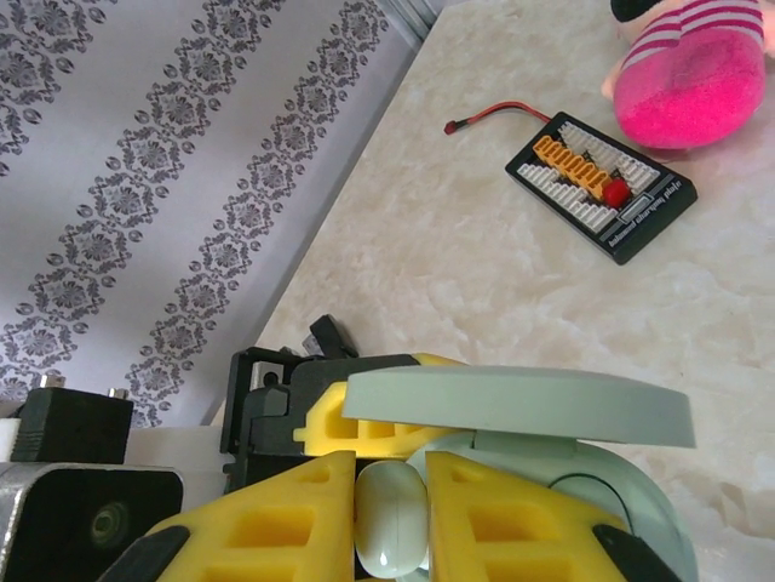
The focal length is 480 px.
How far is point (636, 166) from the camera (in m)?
0.337
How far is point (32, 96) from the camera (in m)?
0.457
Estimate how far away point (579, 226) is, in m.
0.350
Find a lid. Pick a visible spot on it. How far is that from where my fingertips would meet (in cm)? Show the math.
Where the fingertips would meet: at (391, 476), depth ≈ 9.3 cm
Lid: at (521, 406), depth ≈ 6.7 cm
Ahead = object depth − fingertip depth = 6.7 − 9.3 = -2.6 cm
Right of the fingertips ≈ 1.8 cm
Down from the fingertips ≈ -2.0 cm
Total distance = √(ahead² + right² + down²) = √((-2.6)² + 1.8² + (-2.0)²) = 3.7 cm
